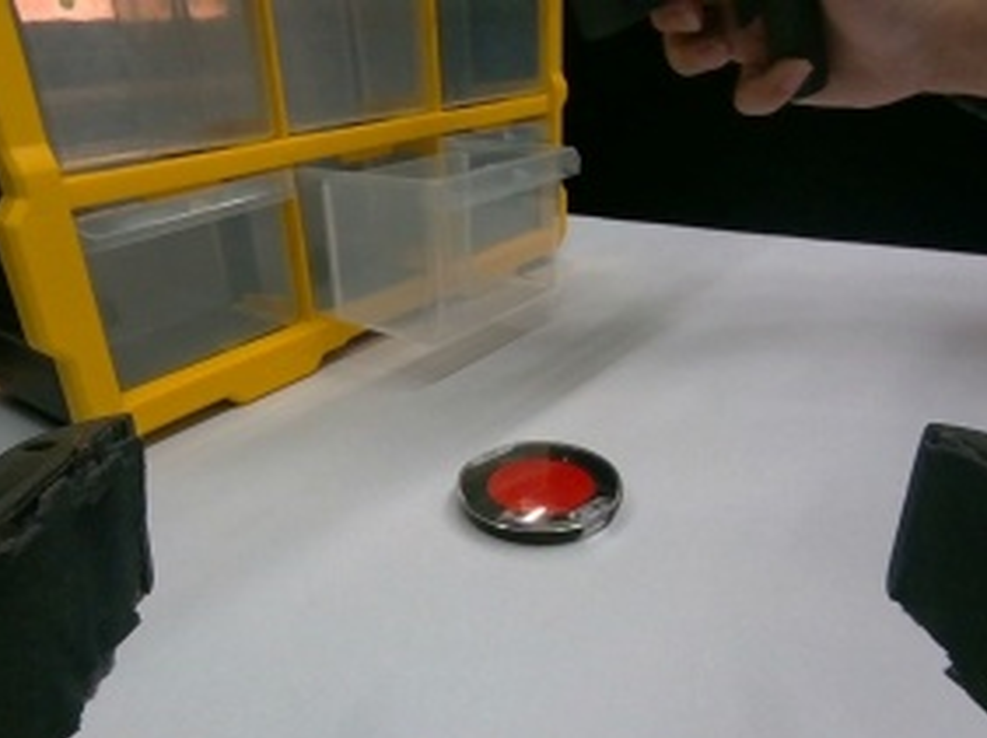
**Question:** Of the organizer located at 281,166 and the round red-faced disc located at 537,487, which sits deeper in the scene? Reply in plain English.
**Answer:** The organizer, by depth.

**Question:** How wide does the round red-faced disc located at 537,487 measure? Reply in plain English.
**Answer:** Around 5.8 cm across.

